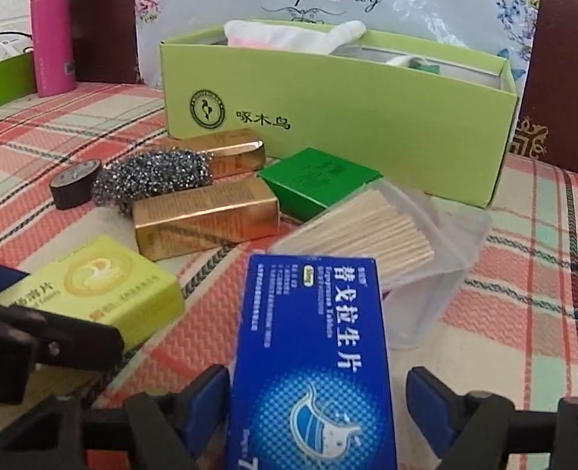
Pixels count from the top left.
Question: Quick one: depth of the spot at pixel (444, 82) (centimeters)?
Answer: 24.9cm

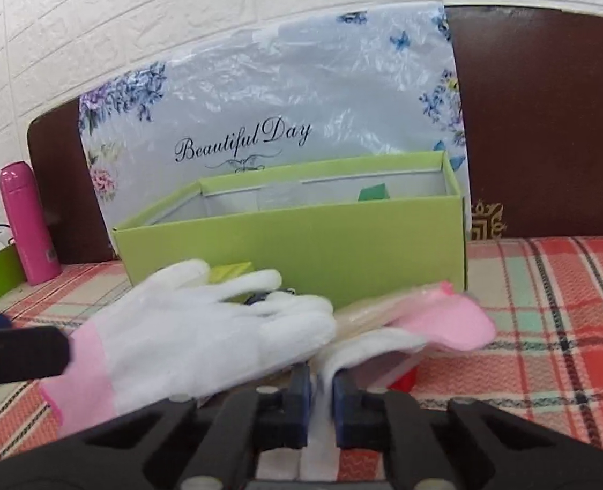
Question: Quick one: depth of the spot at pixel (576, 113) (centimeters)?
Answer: 31.0cm

